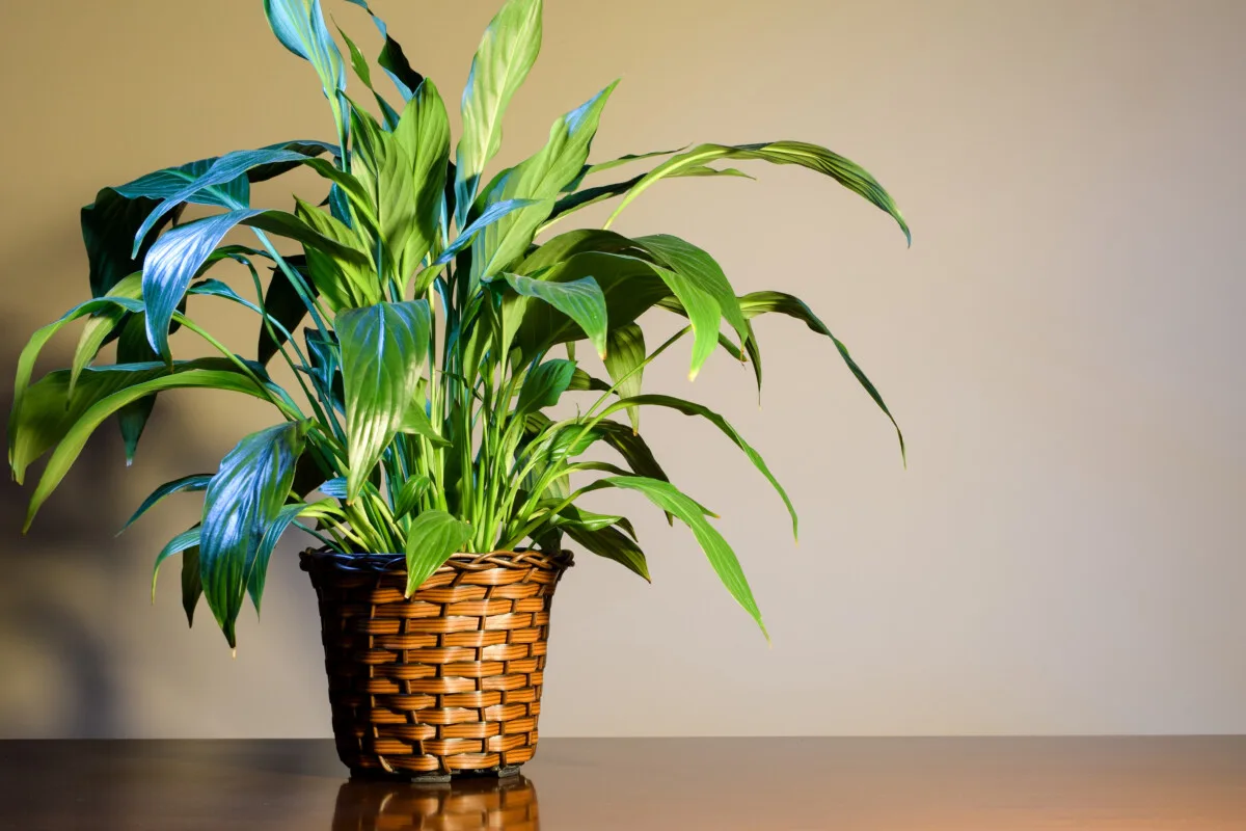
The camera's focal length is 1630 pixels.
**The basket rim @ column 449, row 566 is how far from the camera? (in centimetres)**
99.9

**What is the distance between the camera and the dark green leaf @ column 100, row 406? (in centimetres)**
98.9

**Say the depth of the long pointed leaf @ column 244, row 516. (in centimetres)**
90.9

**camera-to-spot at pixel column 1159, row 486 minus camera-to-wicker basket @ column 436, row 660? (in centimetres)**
41.4

